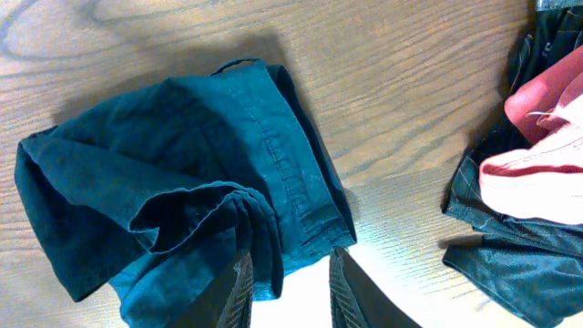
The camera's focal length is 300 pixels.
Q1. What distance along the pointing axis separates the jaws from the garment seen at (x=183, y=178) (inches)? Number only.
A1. 6.3

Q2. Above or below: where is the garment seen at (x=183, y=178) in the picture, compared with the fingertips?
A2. above

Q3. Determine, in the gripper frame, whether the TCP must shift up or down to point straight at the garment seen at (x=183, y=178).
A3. down

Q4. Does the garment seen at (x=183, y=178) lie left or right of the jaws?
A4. left

